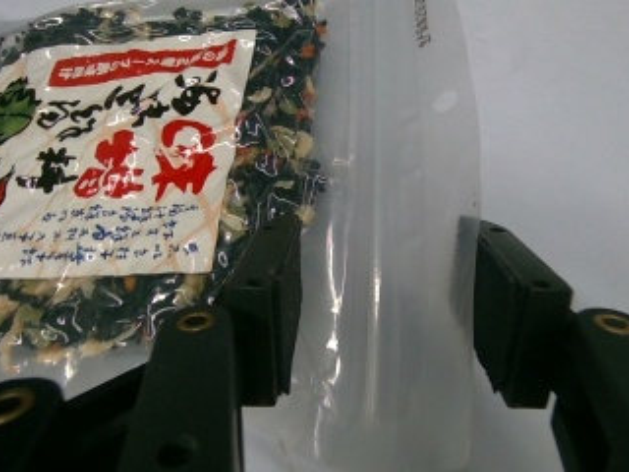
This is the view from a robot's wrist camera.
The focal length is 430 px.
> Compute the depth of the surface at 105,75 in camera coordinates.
About 7 in from the camera.
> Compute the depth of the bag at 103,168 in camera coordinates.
About 6 in from the camera.
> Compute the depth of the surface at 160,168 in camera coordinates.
About 6 in from the camera.
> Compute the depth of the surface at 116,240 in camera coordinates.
About 5 in from the camera.
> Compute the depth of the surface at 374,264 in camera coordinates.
About 6 in from the camera.
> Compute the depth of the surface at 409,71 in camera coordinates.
About 7 in from the camera.
